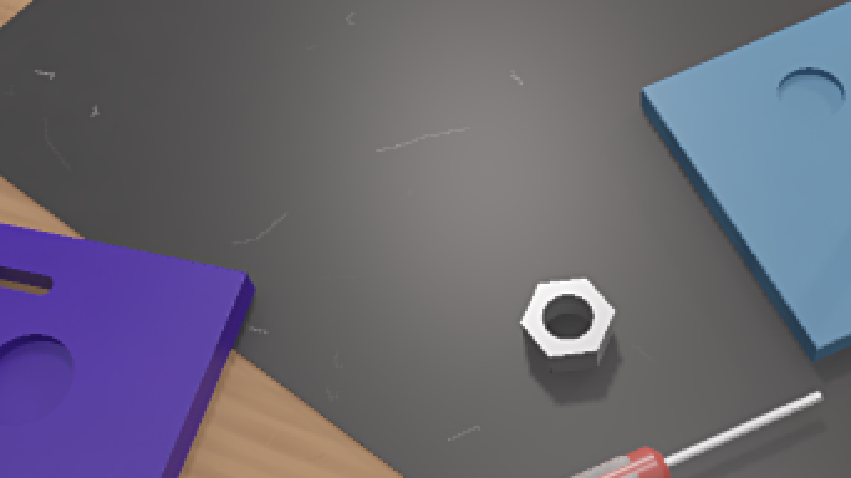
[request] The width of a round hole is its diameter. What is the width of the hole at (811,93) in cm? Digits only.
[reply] 2
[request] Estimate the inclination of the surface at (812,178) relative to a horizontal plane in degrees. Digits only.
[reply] 0
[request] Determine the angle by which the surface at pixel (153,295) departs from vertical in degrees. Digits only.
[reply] 90
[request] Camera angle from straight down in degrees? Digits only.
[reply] 33
